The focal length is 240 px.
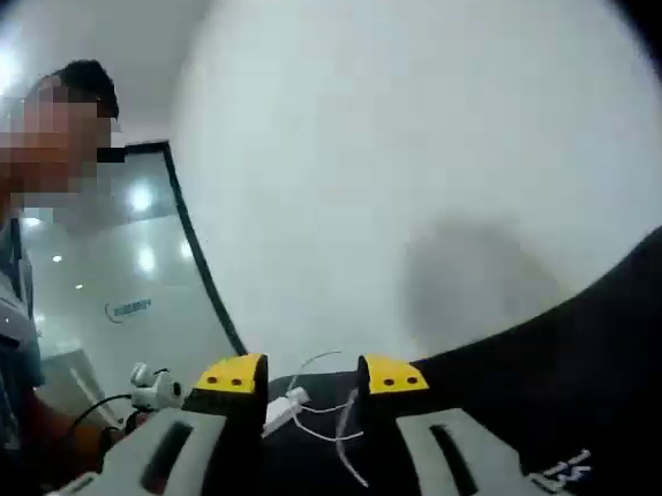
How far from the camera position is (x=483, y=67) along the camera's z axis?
0.808 ft

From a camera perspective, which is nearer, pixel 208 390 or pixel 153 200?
pixel 208 390

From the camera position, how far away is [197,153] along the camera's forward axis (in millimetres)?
973

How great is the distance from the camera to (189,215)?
1185 millimetres

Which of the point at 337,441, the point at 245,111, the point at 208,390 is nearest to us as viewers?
the point at 208,390

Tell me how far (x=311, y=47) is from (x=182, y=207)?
1.119 meters

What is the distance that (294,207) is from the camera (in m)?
0.594

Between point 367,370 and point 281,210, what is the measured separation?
57.9cm

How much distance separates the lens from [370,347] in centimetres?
53.1

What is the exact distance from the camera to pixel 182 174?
3.858 feet

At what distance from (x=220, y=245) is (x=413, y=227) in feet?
2.683

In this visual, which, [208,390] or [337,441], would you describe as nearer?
[208,390]

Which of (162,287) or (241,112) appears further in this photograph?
(162,287)

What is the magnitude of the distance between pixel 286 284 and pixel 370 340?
296mm

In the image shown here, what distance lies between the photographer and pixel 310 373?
2.392 ft

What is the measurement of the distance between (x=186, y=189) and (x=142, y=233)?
0.354 metres

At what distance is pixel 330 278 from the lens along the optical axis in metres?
0.566

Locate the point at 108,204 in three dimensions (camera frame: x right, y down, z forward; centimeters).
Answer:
(-119.5, -22.8, 89.0)

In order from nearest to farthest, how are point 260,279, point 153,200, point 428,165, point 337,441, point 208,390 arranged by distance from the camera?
point 208,390 → point 337,441 → point 428,165 → point 260,279 → point 153,200

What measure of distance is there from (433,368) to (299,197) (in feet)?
1.553

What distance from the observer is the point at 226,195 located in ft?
2.726

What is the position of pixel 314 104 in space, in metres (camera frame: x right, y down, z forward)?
(-0.034, -0.325, 0.482)

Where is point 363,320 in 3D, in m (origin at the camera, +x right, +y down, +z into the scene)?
(0.075, 0.161, 0.526)
